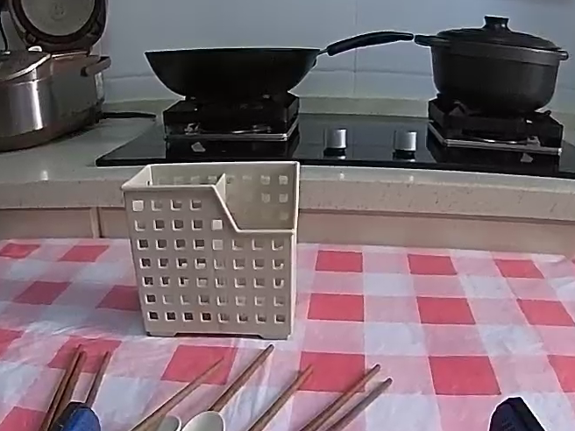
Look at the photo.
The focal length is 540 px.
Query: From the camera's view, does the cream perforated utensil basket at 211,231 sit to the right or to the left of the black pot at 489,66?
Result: Left
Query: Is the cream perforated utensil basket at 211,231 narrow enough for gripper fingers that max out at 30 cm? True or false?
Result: True
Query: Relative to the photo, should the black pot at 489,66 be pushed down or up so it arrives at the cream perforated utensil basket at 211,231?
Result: Down
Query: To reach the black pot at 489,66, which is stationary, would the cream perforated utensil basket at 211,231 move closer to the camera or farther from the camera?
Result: Farther
